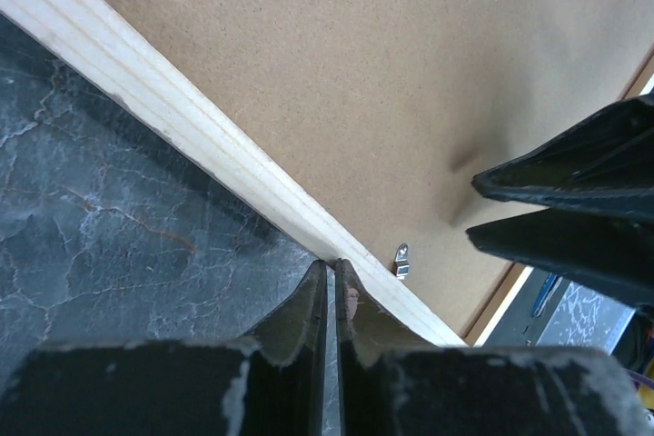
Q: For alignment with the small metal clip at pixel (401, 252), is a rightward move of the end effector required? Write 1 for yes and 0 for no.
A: 1
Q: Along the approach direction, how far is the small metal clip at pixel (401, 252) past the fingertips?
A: approx. 2.7 centimetres
